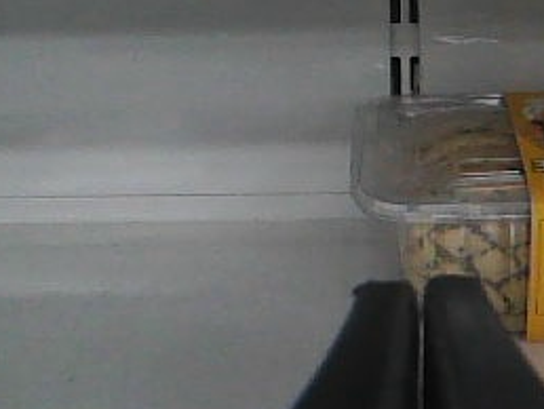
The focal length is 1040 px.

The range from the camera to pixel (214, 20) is 64 cm.
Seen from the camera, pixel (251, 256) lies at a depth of 65 cm.
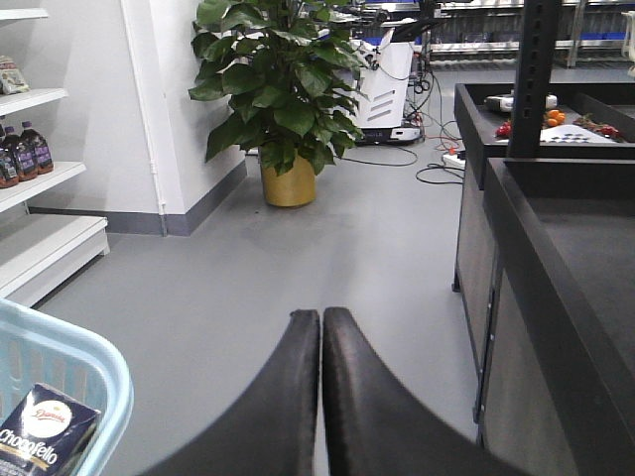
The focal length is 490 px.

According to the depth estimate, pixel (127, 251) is 231 cm from the camera.
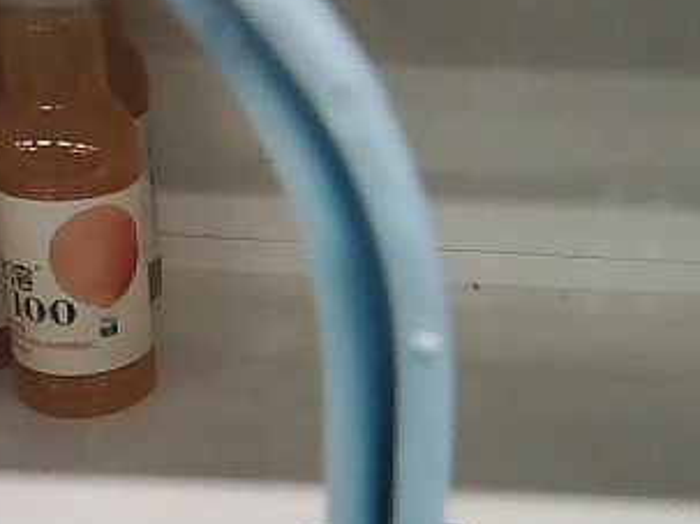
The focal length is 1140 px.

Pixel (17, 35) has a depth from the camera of 48 cm.
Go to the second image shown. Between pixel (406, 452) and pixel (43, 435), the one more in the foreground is pixel (406, 452).
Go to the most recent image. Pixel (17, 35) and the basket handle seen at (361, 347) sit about 42 cm from each other.
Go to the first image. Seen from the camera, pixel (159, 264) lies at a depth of 65 cm.
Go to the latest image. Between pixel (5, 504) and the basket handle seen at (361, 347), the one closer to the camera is the basket handle seen at (361, 347).
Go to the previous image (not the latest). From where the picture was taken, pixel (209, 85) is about 232 cm away.
